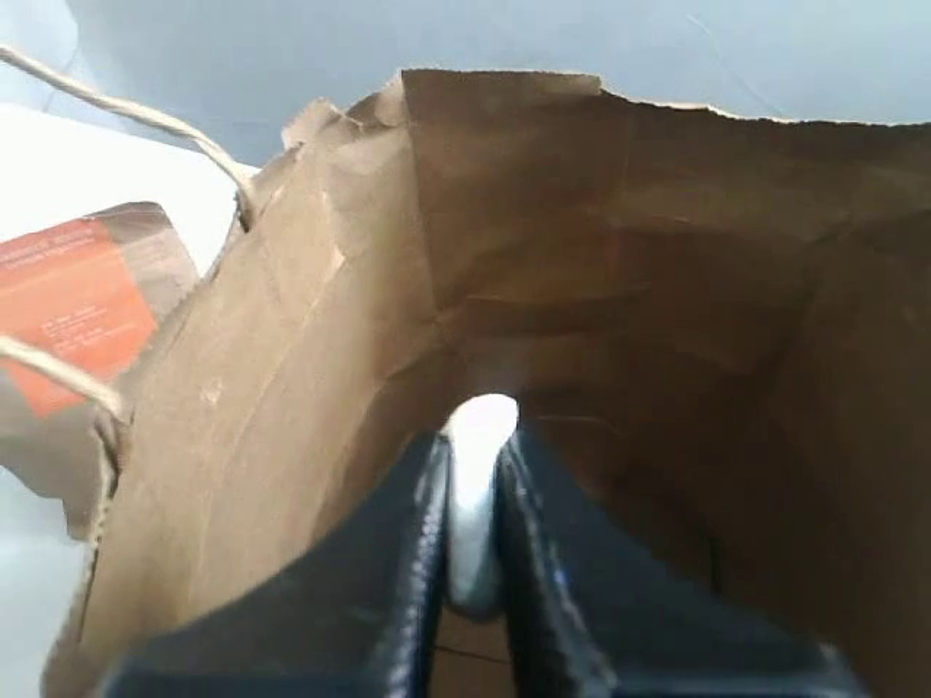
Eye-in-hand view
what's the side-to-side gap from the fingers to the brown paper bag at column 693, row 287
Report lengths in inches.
right by 3.1 in

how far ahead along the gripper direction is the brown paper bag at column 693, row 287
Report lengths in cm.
approximately 13.5 cm

